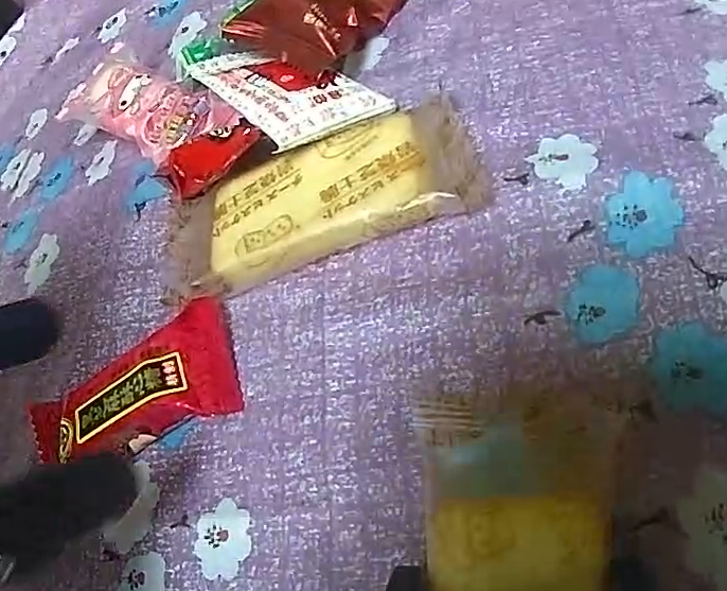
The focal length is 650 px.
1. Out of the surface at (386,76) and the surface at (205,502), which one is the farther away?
surface at (386,76)
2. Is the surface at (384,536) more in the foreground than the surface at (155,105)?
Yes
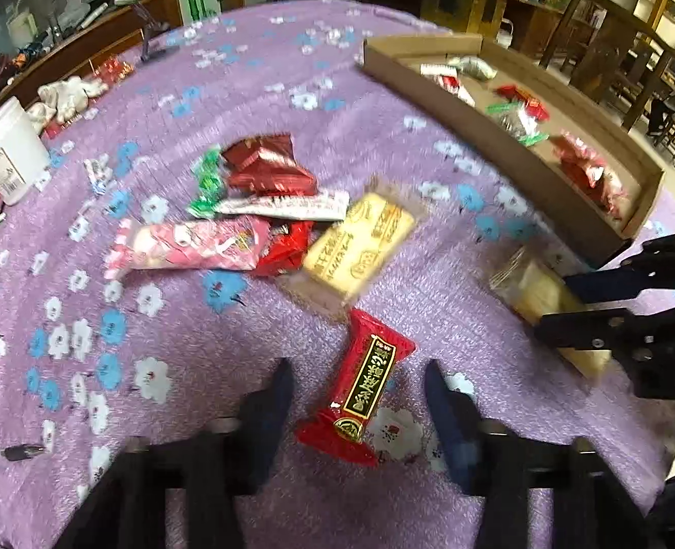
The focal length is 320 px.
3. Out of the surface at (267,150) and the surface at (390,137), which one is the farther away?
surface at (390,137)
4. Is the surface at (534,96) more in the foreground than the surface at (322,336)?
No
